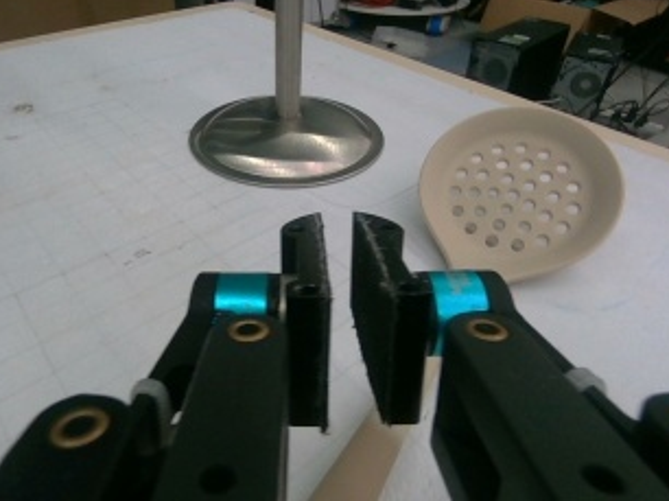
### How far is the slotted spoon from me, looking through this camera?
(a) 0.147 m
(b) 0.258 m
(c) 0.084 m
b

### For a two-finger grasp, how wide is the slotted spoon?
(a) 0.049 m
(b) 0.102 m
b

### Estimate the camera's range to the metal stand.
(a) 0.348 m
(b) 0.662 m
a

### In three-dimensional space, how far apart are the metal stand located at (287, 138) and the slotted spoon located at (525, 191)?
(a) 0.104 m
(b) 0.165 m
b

